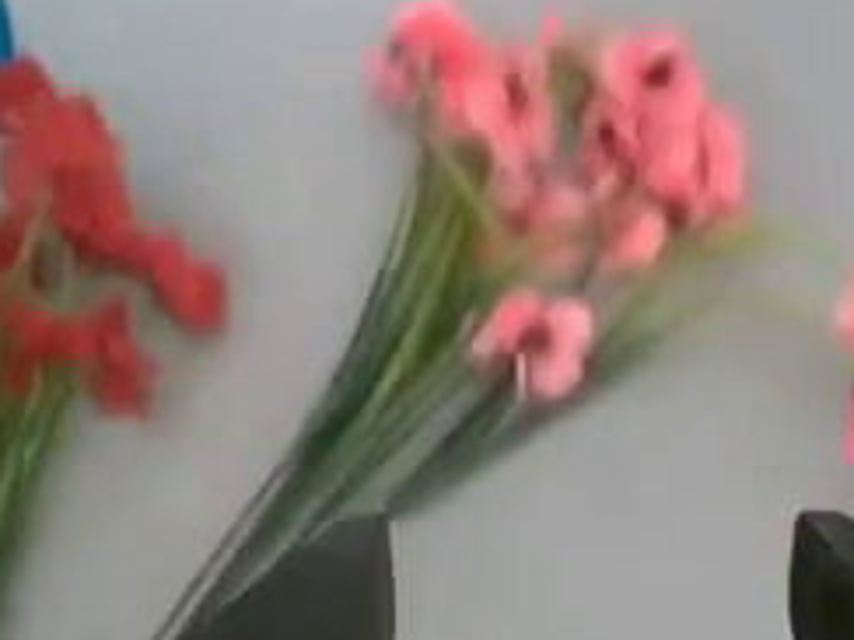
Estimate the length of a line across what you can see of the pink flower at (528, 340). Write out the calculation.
Real span ≈ 3.0 cm
Endpoints: (485, 326), (585, 359)
Span in the image = √((585 − 485)² + (359 − 326)²) = 105 px
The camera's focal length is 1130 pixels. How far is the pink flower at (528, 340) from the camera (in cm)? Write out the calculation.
Distance = focal length × real span / span in the image = 1130 × 3.0 / 105 = 32.3 cm
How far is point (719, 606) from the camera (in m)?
0.294
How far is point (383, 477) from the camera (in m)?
0.317
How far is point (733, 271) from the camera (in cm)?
33.5
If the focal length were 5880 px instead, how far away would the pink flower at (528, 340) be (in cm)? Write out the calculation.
Distance = focal length × real span / span in the image = 5880 × 3.0 / 105 = 168.0 cm
